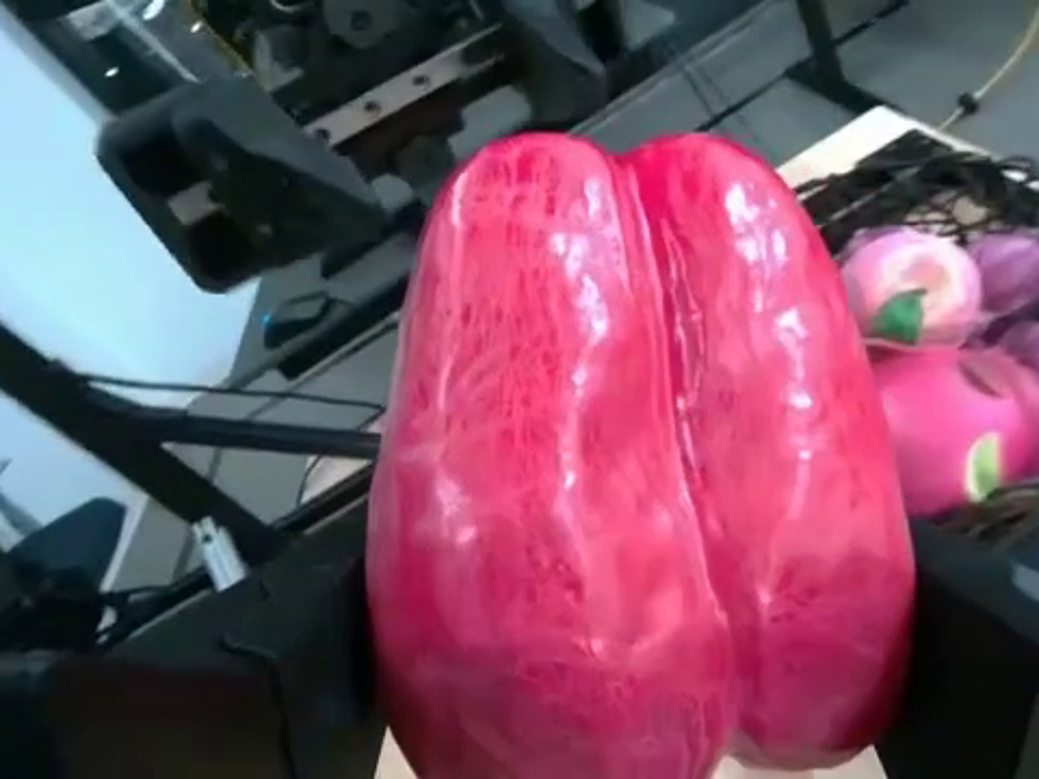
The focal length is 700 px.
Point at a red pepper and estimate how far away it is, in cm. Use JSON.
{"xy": [639, 552], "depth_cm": 7.1}
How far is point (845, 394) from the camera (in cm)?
7.9
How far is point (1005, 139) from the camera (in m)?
1.87
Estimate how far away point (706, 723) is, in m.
0.07
